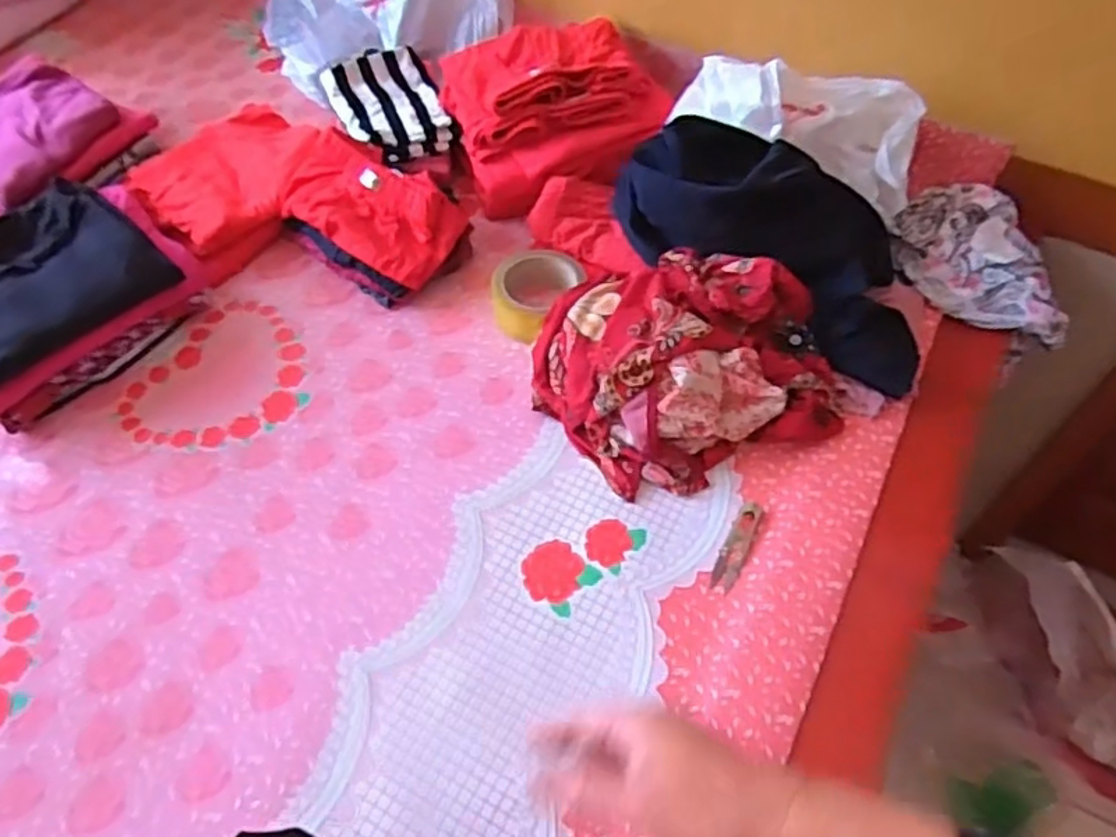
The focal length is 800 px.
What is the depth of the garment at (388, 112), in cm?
98.1
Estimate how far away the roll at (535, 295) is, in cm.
85.4
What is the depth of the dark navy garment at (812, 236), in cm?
81.8
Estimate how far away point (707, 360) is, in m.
0.726
